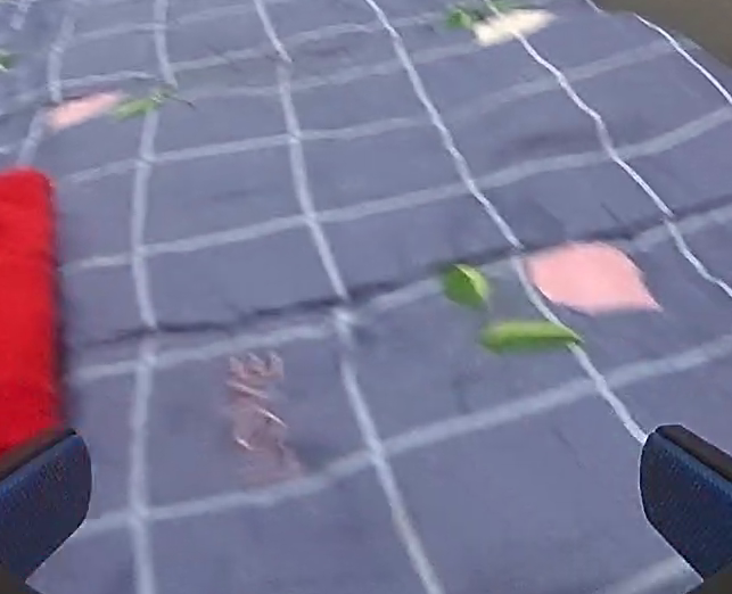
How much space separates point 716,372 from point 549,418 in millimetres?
55

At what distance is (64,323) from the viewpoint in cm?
28.7

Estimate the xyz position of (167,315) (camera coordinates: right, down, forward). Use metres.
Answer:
(-0.068, 0.007, 0.288)

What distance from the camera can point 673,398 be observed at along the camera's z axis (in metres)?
0.23

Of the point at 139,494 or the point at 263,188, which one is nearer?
the point at 139,494

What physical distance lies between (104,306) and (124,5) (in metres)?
0.36

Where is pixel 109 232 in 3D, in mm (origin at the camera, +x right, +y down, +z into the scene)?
(-102, -25, 328)

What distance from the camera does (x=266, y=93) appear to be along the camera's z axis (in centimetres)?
42.3

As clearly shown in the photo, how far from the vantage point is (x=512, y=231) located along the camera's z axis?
12.39 inches

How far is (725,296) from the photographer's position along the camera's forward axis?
10.81 inches

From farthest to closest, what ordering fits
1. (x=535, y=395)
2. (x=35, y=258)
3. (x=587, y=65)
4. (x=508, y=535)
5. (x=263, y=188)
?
(x=587, y=65) > (x=263, y=188) > (x=35, y=258) > (x=535, y=395) > (x=508, y=535)

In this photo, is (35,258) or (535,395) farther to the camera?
(35,258)

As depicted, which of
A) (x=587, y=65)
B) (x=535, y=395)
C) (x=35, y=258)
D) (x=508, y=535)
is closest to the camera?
(x=508, y=535)

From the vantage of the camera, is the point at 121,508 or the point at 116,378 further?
the point at 116,378

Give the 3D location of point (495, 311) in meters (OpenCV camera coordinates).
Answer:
(0.042, 0.005, 0.276)

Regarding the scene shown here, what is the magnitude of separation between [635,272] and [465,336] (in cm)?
7.1

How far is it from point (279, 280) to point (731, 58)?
0.38m

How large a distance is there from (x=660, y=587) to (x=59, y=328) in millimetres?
211

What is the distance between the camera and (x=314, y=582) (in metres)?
0.20

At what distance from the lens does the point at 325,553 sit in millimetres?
208

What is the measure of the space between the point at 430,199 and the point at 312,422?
0.12 metres

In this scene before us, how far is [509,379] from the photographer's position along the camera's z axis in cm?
24.7

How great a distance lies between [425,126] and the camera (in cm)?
38.5
